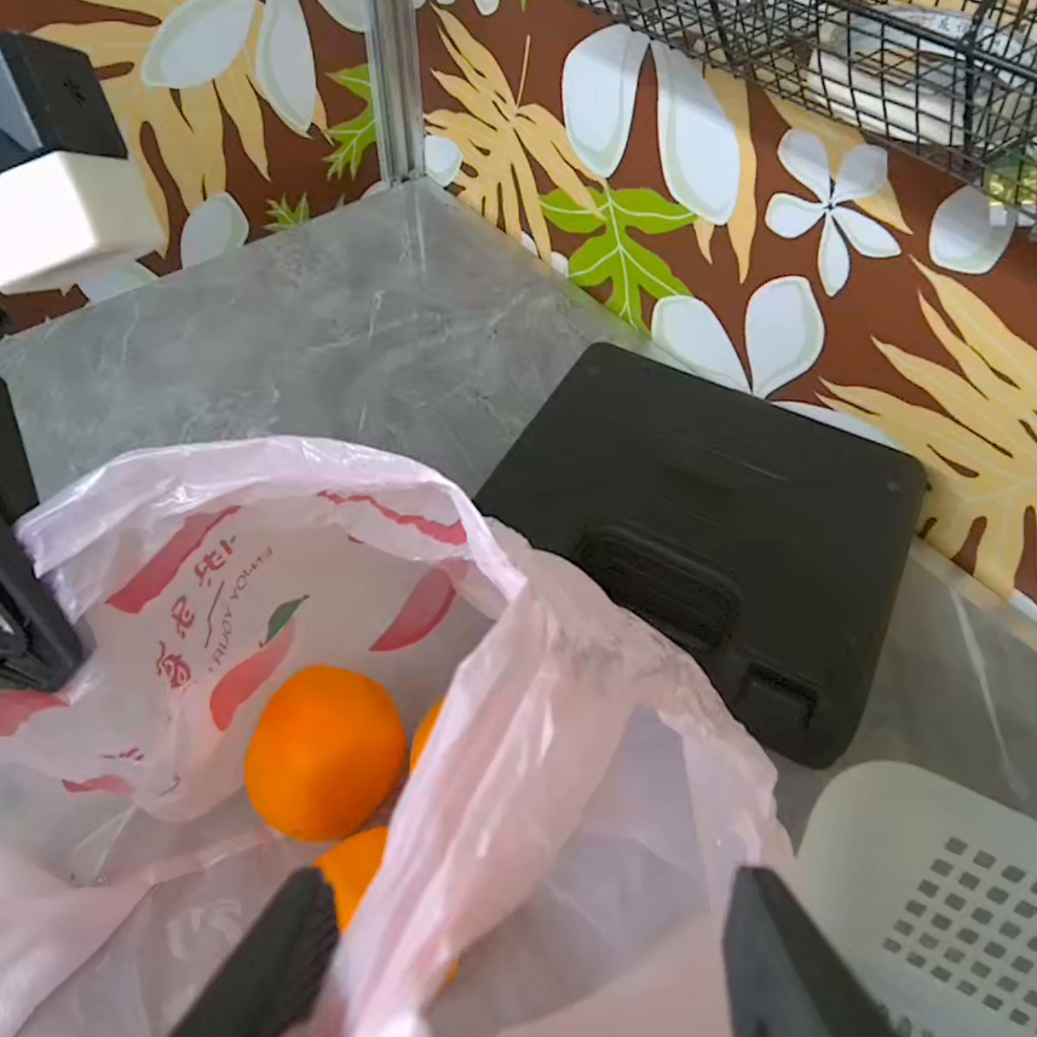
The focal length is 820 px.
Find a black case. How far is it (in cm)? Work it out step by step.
Pixel: (729, 512)
Edges: (558, 387), (883, 636)
Size in the image = sqrt((883 - 558)^2 + (636 - 387)^2) = 409 px
True size ≈ 23.4 cm
Distance from the camera = focal length * true size / size in the image = 820 * 23.4 / 409 = 46.9 cm
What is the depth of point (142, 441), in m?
0.59
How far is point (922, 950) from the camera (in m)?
0.35
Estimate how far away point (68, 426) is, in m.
0.60
